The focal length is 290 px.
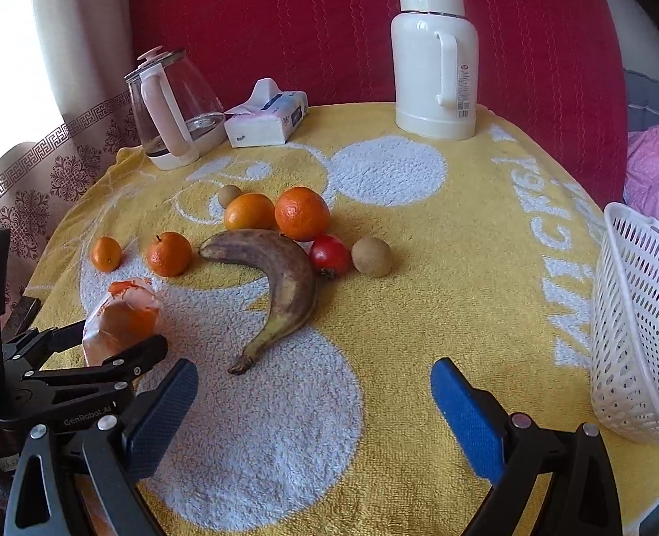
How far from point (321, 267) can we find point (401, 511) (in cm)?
15.6

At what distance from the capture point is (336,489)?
0.11 m

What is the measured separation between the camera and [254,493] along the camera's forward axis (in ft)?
0.36

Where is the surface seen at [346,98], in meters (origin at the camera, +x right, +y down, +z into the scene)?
(0.054, -0.472, 0.699)

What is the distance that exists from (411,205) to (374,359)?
0.15 meters

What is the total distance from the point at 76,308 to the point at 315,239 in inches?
10.40

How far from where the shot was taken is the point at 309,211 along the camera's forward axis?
18.6 cm

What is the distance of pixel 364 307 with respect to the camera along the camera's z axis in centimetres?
18.4

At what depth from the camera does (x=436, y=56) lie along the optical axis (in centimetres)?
26.3

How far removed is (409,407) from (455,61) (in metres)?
0.35

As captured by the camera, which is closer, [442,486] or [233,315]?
[442,486]

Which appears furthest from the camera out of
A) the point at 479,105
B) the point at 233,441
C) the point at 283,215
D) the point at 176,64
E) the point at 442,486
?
the point at 479,105

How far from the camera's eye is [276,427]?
0.447 ft

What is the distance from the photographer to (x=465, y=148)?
31.9 centimetres

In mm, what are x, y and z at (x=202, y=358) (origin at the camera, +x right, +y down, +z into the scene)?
(-84, 59, 169)

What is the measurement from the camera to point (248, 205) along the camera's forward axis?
0.739ft

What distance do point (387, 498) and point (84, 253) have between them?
40.3cm

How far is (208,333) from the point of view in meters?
0.18

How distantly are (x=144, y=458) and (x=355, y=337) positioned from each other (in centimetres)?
13.5

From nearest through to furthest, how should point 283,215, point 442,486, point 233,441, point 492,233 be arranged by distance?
point 442,486
point 233,441
point 283,215
point 492,233

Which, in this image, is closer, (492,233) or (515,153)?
(492,233)

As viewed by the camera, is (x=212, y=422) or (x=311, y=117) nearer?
(x=212, y=422)

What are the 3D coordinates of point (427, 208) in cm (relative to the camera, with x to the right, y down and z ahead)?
(8.9, -5.4, 24.6)
